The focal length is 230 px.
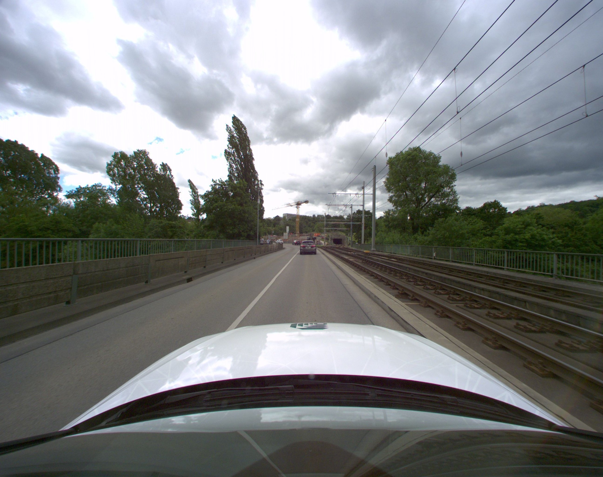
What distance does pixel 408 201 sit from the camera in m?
54.3

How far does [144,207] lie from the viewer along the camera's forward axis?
49.1m

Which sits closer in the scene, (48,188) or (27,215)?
(27,215)

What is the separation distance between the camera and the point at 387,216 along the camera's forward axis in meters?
57.2

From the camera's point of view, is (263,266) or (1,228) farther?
(1,228)

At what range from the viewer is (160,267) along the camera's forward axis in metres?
7.10

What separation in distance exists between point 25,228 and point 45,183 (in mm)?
35198

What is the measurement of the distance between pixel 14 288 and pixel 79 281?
1041 millimetres

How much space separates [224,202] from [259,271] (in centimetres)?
2379

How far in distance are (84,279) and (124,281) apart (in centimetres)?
107

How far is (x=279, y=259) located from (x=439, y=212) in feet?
160

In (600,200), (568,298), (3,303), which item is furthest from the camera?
(600,200)

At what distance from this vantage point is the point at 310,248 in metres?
23.2

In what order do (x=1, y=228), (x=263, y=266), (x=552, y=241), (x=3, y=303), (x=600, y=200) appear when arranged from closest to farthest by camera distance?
(x=3, y=303) < (x=263, y=266) < (x=552, y=241) < (x=1, y=228) < (x=600, y=200)

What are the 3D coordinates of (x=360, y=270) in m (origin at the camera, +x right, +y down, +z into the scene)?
(2.71, 1.65, 11.19)

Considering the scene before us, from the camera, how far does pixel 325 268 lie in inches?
467

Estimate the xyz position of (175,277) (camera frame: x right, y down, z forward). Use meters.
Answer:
(-4.43, 1.35, 7.67)

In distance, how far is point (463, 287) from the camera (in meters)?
7.28

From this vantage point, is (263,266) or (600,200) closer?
(263,266)

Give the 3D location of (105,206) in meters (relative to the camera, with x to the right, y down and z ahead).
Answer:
(-42.56, -6.30, 47.84)

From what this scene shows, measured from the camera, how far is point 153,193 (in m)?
46.2

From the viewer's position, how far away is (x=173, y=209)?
50.2 meters

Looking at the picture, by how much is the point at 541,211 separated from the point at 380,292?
63.5 metres
